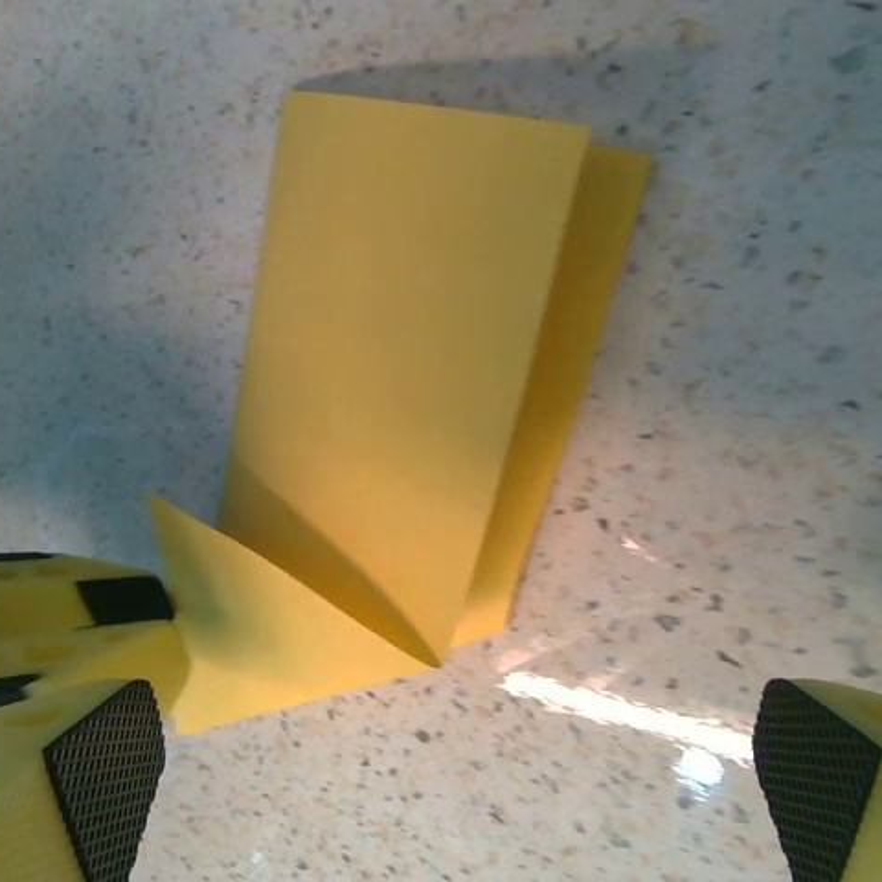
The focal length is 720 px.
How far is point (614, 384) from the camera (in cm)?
13.3
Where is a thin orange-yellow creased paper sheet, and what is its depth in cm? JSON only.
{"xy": [441, 247], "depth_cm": 13.8}
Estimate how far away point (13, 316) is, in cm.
27.1
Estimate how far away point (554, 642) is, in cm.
14.7
